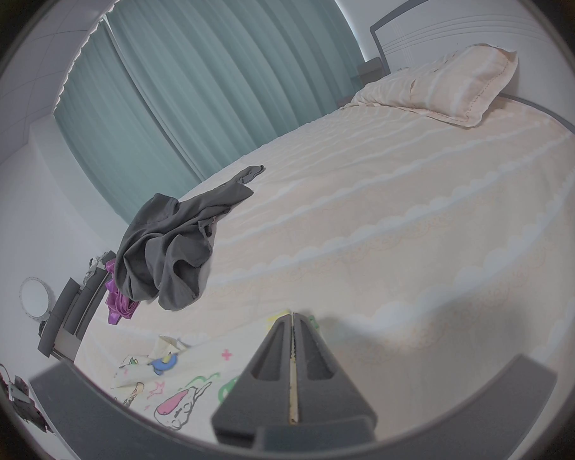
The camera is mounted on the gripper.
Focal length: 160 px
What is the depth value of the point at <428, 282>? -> 86mm
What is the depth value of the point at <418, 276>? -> 93mm
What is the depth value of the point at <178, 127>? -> 1146mm
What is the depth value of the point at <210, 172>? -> 1441mm
